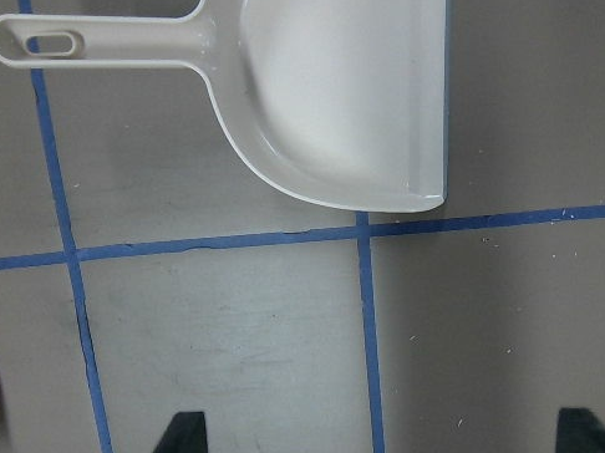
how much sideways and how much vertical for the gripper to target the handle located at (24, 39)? 8.3 inches left, 5.4 inches up
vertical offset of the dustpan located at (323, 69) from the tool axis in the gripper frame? 5.1 inches up
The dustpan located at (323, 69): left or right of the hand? left
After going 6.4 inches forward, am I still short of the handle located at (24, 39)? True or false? true
